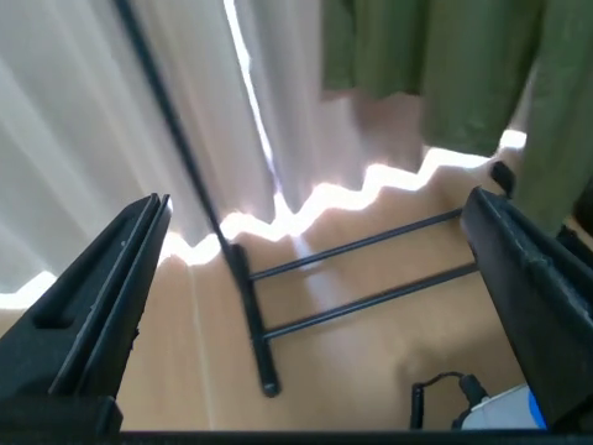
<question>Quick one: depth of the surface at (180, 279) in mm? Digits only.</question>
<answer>1032</answer>
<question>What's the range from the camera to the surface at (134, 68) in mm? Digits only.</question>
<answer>726</answer>
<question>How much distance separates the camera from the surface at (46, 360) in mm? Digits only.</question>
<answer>101</answer>
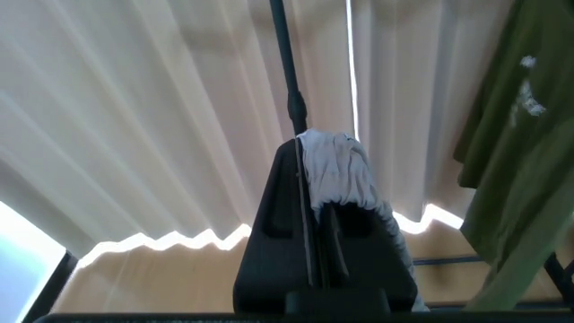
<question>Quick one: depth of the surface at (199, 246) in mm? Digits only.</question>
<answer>1305</answer>
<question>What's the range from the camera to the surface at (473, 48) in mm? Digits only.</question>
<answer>704</answer>
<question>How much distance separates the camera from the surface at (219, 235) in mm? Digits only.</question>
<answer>1279</answer>
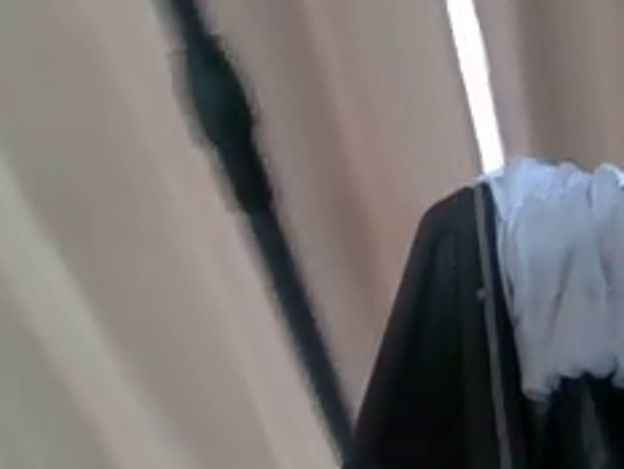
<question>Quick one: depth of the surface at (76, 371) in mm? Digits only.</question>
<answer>952</answer>
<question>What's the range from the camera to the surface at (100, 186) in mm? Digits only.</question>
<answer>781</answer>
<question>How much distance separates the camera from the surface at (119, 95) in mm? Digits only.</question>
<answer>737</answer>
